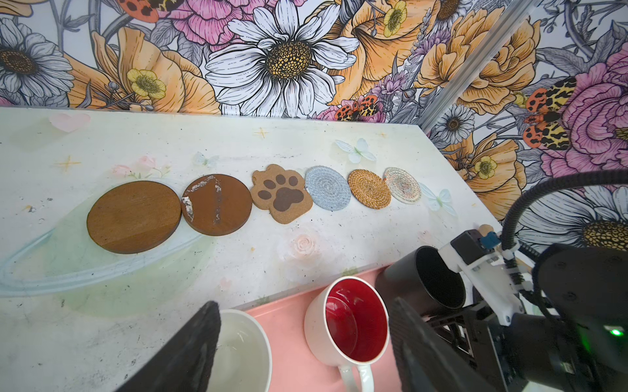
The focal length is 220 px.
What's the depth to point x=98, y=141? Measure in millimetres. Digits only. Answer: 378
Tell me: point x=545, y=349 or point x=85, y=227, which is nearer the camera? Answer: point x=545, y=349
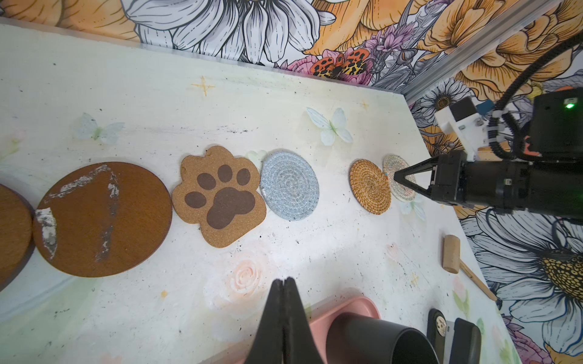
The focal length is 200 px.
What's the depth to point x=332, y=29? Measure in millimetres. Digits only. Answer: 384
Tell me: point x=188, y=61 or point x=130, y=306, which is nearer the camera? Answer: point x=130, y=306
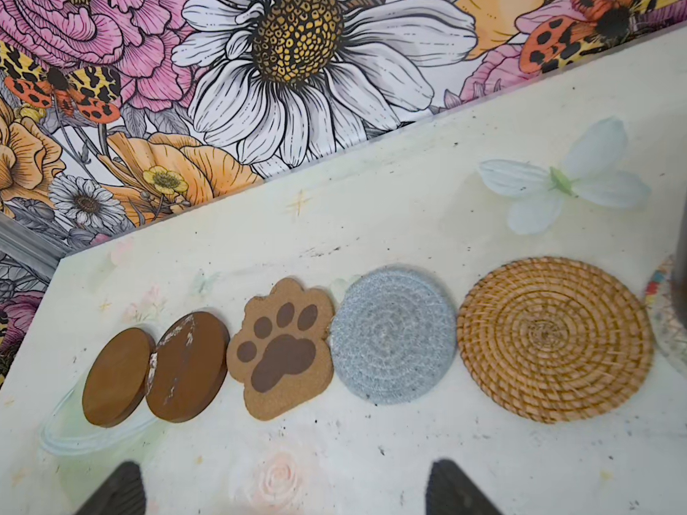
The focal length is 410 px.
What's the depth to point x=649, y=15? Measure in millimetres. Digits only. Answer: 394
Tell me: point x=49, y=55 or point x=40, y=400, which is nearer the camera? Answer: point x=49, y=55
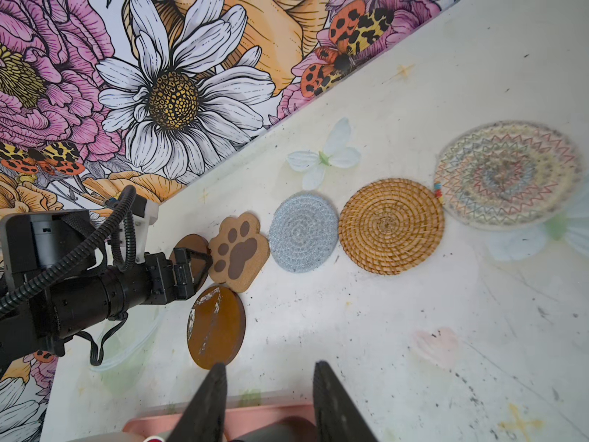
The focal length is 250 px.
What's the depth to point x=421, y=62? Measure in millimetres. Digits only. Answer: 353
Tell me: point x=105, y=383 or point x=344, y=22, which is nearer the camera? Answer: point x=344, y=22
